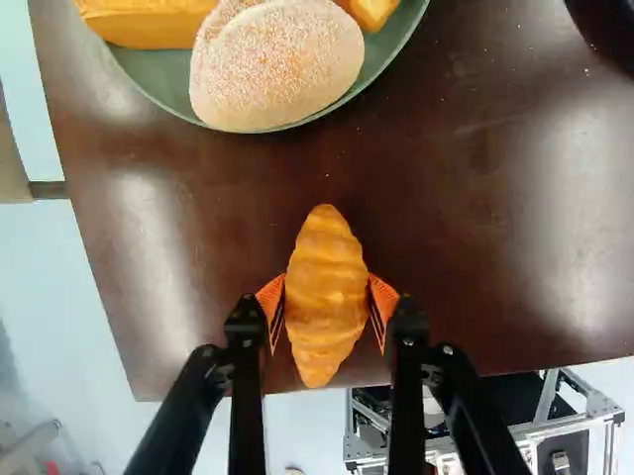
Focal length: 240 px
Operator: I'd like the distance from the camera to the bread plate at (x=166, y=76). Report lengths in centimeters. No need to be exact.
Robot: 18
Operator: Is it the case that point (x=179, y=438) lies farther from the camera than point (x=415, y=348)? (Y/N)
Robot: N
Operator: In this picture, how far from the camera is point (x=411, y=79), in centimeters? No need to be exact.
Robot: 17
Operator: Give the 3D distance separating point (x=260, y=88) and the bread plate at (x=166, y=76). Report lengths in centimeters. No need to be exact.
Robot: 11
